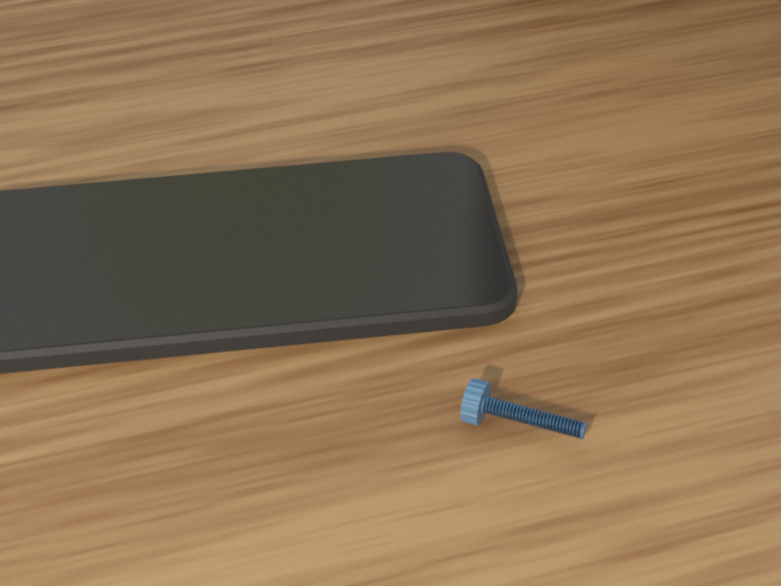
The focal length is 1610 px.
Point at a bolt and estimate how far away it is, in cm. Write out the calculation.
Position in the image: (486, 404)
Endpoints: (462, 398), (585, 431)
Apparent size = √((585 − 462)² + (431 − 398)²) = 127 px
Real size ≈ 3.3 cm
Distance from the camera = focal length × real size ÷ apparent size = 1610 × 3.3 ÷ 127 = 41.8 cm
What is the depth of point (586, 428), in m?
0.423
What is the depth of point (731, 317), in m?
0.464
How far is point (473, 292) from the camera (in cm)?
46.1
